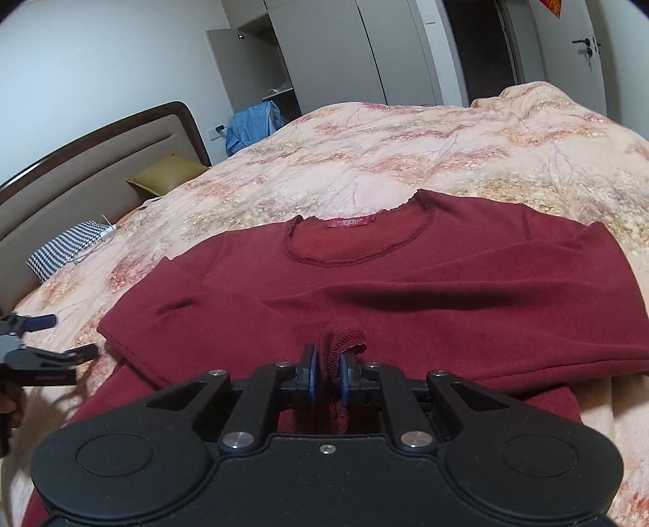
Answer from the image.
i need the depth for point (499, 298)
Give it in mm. 171 millimeters, roughly.
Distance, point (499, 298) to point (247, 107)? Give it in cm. Around 311.3 centimeters, point to point.
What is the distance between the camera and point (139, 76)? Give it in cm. Its depth is about 154.4 centimeters.
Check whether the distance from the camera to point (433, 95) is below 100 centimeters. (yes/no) No
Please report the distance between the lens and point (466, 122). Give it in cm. Point (466, 122) sits about 71.5 centimeters away.
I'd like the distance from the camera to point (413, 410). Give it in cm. Looks like 7.0 centimeters.
